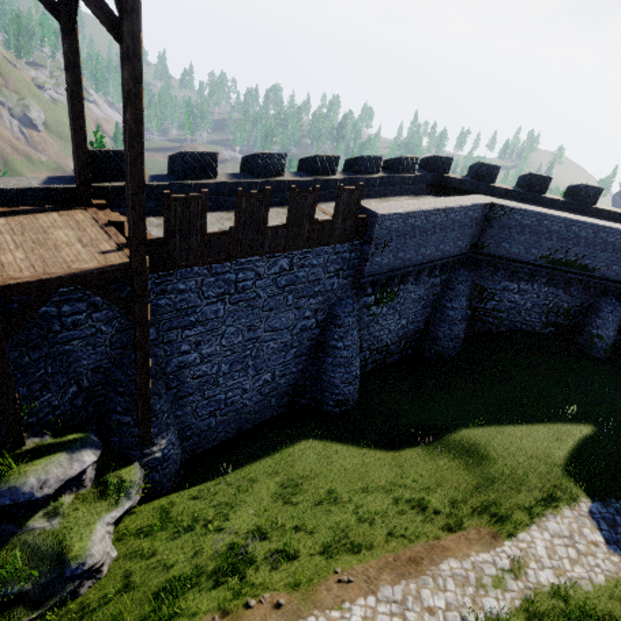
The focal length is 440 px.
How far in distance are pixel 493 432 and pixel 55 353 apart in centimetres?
1587

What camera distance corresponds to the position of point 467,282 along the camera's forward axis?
74.3 feet

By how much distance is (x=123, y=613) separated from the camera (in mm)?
10437

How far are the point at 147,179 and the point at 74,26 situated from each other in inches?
189

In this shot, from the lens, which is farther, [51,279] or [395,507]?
[395,507]

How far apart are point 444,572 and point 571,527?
16.2 feet

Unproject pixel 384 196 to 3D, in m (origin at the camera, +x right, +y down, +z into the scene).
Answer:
(3.79, -5.78, 21.97)

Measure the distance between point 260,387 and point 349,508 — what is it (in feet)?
18.7

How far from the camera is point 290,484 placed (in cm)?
1529

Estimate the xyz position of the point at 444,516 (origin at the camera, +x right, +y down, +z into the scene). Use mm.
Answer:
(4435, 6796, 14197)

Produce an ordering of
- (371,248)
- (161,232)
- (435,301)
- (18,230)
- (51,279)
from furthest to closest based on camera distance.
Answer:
(435,301) > (371,248) > (161,232) > (18,230) > (51,279)

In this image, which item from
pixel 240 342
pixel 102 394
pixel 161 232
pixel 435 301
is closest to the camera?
pixel 102 394

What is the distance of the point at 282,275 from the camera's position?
1508 cm

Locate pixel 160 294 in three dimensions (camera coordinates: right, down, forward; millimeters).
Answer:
(-4207, -445, 12421)

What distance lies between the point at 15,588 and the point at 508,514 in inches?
540

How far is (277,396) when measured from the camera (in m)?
18.5

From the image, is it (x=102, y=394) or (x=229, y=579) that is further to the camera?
(x=102, y=394)

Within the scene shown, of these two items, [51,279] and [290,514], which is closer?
[51,279]

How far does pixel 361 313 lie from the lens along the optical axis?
19.4 m

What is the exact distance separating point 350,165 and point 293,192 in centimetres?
844

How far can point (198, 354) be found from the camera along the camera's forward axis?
569 inches

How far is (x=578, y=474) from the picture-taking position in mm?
15446

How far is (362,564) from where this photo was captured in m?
12.2
